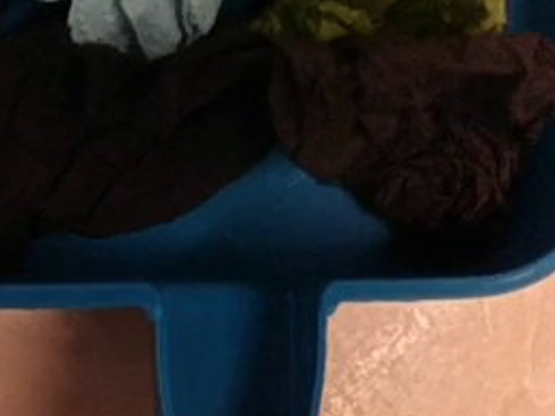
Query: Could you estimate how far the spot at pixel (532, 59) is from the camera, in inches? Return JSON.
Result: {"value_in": 4}
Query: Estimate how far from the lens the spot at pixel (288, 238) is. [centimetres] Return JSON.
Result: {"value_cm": 11}
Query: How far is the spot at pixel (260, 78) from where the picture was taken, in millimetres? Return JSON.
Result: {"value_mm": 94}
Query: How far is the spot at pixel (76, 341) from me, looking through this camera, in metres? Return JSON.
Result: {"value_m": 0.11}
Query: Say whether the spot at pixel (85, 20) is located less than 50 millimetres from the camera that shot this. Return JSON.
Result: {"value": false}
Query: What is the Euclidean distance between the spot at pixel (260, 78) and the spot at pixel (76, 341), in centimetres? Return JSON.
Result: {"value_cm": 5}
